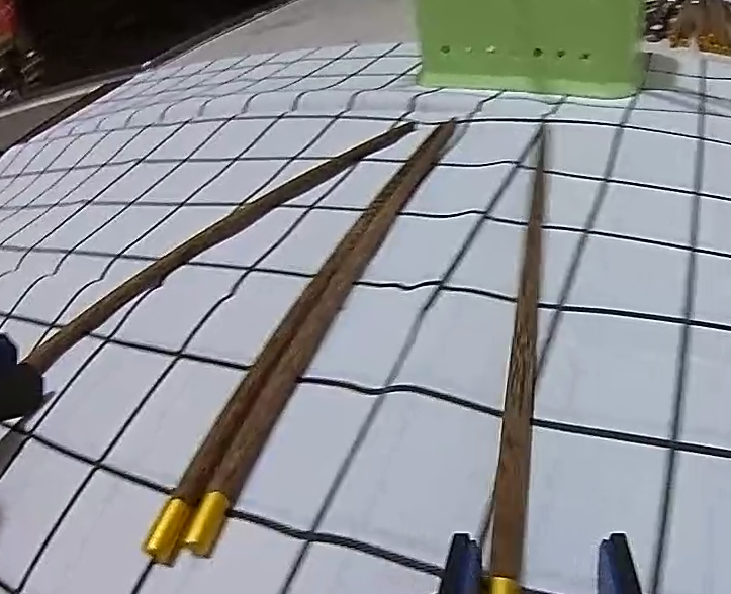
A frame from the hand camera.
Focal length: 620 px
range to the surface at <376, 497> (millimeters): 146
range to the surface at <115, 155> (millimeters): 405
range to the surface at <726, 192> (millimeters): 233
range to the surface at <184, 355> (millimeters): 208
range to the surface at <187, 426> (millimeters): 181
range to the surface at <581, 31> (millimeters): 325
camera-to-surface at <642, 442> distance (millimeters): 141
